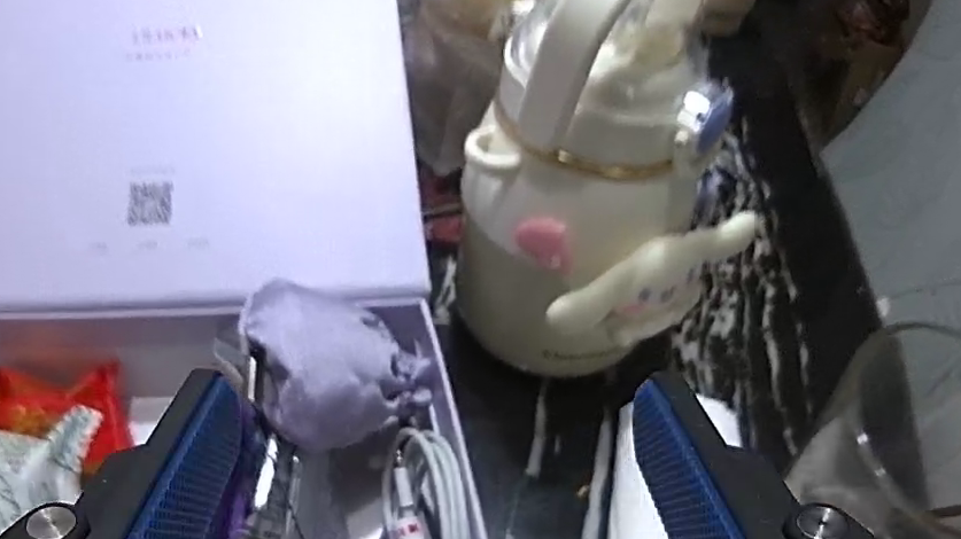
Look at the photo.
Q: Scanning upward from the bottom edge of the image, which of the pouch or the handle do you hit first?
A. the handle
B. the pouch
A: B. the pouch
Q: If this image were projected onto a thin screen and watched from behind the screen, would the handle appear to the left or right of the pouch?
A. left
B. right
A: A. left
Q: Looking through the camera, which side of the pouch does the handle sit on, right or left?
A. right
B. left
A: A. right
